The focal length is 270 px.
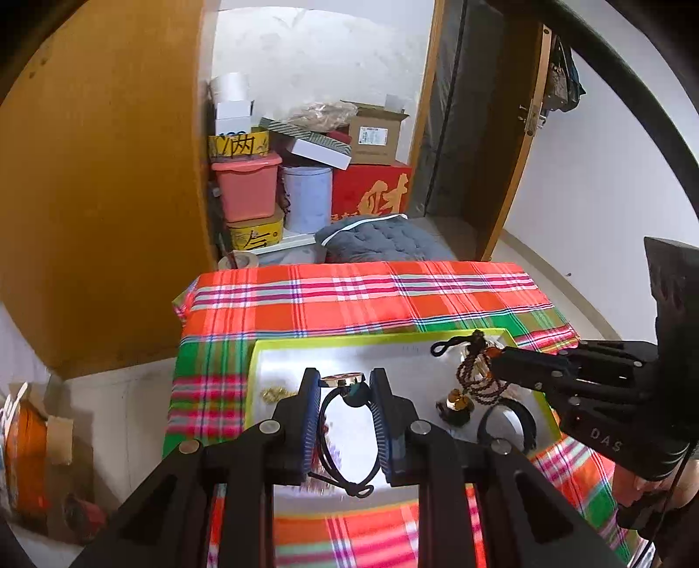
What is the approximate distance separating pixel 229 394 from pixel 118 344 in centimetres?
72.3

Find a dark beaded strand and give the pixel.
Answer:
(474, 371)

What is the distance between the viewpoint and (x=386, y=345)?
26.1 cm

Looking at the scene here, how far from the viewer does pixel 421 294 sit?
0.359 metres

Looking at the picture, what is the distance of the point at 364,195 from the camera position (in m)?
1.076

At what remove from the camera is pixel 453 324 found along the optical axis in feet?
1.054

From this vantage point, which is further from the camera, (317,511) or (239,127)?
(239,127)

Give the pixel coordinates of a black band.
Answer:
(507, 426)

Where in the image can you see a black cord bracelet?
(345, 437)

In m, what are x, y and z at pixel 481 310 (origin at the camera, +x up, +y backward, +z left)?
(-0.008, -0.349, -0.192)

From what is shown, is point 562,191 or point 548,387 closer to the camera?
point 548,387

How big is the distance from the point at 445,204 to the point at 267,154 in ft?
5.002

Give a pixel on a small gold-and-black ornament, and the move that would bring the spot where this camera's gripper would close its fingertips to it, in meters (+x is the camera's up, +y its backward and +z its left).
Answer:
(457, 404), offset (-0.053, -0.082, -0.098)

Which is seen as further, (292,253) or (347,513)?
(292,253)

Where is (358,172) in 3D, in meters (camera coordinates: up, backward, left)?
(0.528, -0.980, -0.046)

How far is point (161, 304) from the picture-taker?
2.008 ft

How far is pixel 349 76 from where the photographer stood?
2.656 ft

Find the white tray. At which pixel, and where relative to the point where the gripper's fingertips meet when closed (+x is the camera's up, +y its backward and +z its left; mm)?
[393, 349], offset (-10, -135, -48)

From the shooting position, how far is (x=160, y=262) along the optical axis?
1.766ft

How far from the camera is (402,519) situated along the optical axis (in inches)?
6.10

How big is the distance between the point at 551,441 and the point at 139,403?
98.1cm

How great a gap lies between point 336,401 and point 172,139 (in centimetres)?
55.3
